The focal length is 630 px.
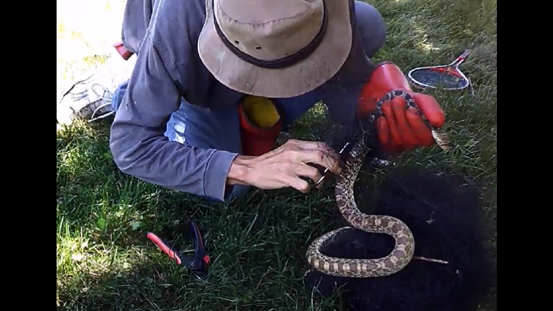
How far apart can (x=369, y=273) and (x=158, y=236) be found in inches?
22.8

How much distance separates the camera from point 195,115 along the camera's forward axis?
5.07 feet

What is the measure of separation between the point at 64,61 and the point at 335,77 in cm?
109

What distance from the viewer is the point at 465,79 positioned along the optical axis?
1362 mm

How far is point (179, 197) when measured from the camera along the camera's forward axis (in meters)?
1.71

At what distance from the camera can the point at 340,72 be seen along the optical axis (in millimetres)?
1281

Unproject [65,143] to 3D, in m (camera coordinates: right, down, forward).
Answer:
(-0.64, -0.04, 1.90)

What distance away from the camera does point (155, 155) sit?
4.45ft

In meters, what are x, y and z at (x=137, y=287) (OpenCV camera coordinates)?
(-0.34, 0.33, 1.57)

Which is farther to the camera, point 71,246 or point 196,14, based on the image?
point 71,246

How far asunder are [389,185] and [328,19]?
0.45m

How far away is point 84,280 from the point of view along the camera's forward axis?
5.19 feet

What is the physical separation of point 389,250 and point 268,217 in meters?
0.34

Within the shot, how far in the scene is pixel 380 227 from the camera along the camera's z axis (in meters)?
1.45

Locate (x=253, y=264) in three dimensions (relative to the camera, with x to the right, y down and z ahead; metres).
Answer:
(-0.06, 0.27, 1.57)

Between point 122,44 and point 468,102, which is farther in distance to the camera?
point 122,44

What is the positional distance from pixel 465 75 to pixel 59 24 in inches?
44.2

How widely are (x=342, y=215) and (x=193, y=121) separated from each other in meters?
0.42

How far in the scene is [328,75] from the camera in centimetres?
124

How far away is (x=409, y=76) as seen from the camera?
138 cm

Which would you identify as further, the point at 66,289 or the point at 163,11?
the point at 66,289
